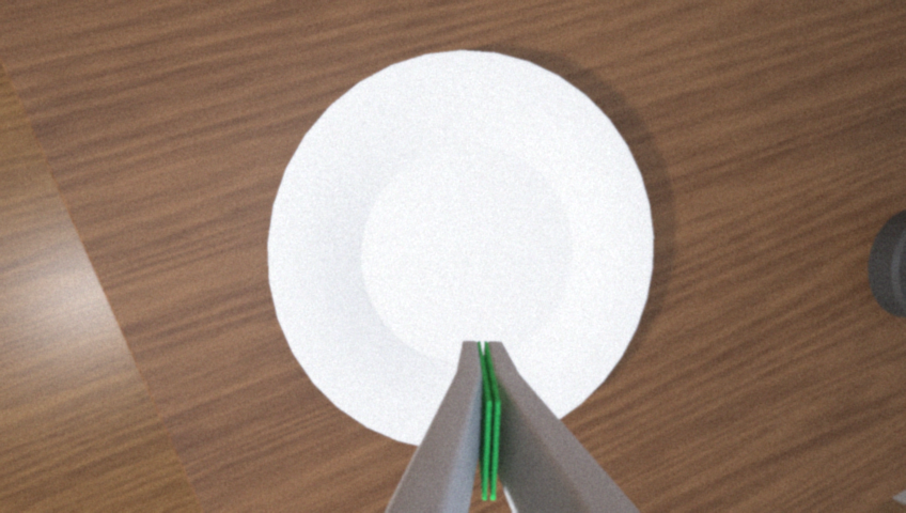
Relative to the gripper, the spot at (729, 506) is on the right.
The lateral shift required before the jaws line up with the spot at (858, 261) is 32 cm right.
Horizontally, the spot at (427, 193) is offset from the gripper to the left.
